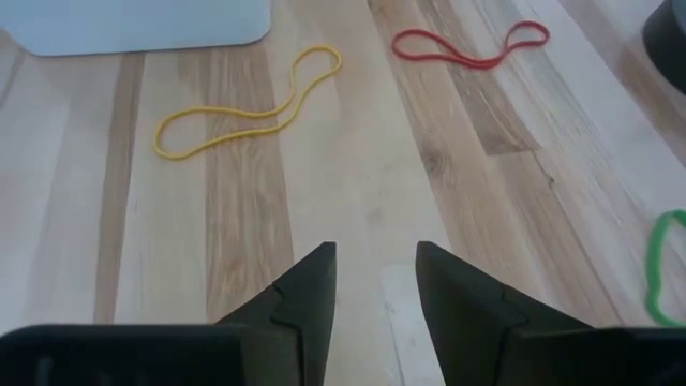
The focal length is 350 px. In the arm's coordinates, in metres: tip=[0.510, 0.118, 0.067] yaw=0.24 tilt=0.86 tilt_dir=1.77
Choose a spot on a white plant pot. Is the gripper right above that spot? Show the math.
White plant pot: pixel (58, 27)
Going straight down, the gripper lands at: (357, 305)
Error right in the picture ≈ -0.202 m
Error up in the picture ≈ 0.173 m
Picture right, in the arm's axes = (cos(yaw), sin(yaw)) = (cos(0.24), sin(0.24)) = (0.971, 0.238)
Picture up, in the arm's axes = (-sin(yaw), cos(yaw)) = (-0.238, 0.971)
Move = error right × picture right + error up × picture up = -0.202 × (0.971, 0.238) + 0.173 × (-0.238, 0.971) = (-0.237, 0.120) m
Target = tip + move = (0.510, 0.118) + (-0.237, 0.120) = (0.273, 0.238) m
Length of the move = √((-0.237)² + 0.120²) = 0.266 m
Lined up (within 0.02 m)? 0.266 ≥ 0.02, so no
